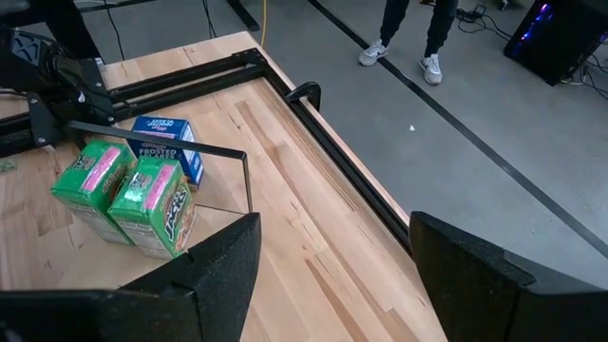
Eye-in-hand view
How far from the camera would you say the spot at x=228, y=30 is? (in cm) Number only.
229
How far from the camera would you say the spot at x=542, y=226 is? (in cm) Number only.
149
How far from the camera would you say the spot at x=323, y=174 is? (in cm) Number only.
54
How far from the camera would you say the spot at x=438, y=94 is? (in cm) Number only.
202
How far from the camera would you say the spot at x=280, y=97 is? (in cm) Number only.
65
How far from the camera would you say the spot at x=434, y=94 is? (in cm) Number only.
202
